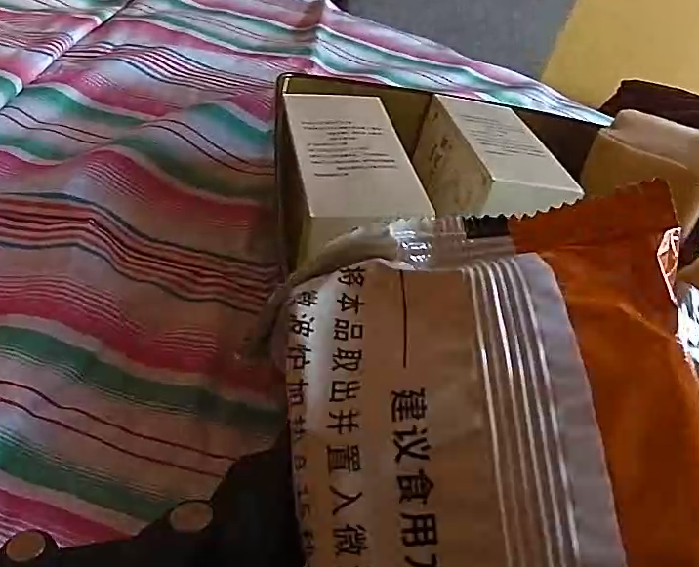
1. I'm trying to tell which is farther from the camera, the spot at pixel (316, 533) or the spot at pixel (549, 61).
spot at pixel (549, 61)
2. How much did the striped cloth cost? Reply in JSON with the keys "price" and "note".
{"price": null, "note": "The photo can't show what the cloth cost, so I can't tell."}
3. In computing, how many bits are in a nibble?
Four bits
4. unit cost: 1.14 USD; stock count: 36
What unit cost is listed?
1.14 USD
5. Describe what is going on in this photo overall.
A shiny food package with Chinese text is close to the camera, in front of an open container that holds pale boxes. A wavy striped cloth is spread out on the left. A dark object with round metallic-looking spots shows at the bottom edge, and there is a yellow surface in the top right corner.
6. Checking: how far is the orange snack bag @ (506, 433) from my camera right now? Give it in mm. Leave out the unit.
83
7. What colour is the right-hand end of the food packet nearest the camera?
Orange
